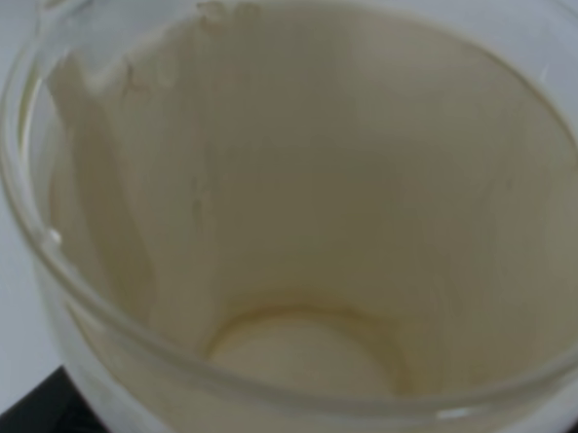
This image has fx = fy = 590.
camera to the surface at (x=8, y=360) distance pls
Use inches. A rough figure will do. 10 inches
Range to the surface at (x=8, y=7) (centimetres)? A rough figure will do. 26 centimetres
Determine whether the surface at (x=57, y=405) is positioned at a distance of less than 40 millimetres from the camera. No
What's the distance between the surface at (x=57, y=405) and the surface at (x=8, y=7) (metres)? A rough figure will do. 0.23 metres
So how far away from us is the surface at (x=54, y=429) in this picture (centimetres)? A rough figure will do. 8 centimetres
